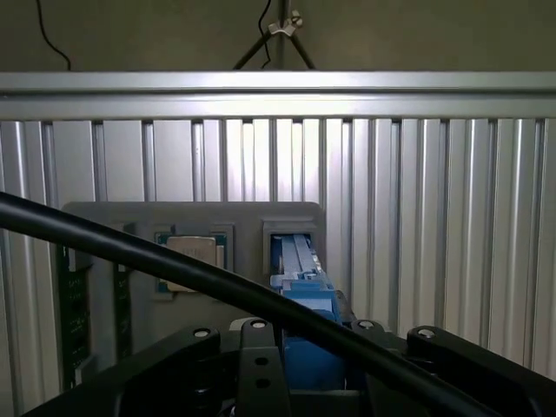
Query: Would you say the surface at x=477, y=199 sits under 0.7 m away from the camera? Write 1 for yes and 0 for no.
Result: 1
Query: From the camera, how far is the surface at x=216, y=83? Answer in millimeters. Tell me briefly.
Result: From the viewpoint of this photo, the surface at x=216, y=83 is 269 mm away.
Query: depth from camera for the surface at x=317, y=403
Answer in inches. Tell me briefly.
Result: From the viewpoint of this photo, the surface at x=317, y=403 is 3.2 in away.
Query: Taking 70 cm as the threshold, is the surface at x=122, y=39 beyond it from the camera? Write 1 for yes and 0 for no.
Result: 1
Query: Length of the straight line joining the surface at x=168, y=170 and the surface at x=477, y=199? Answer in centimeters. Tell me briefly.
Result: The distance separating the surface at x=168, y=170 and the surface at x=477, y=199 is roughly 25.6 cm.
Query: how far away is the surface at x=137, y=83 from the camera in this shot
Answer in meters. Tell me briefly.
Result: In camera coordinates, the surface at x=137, y=83 has a depth of 0.267 m.
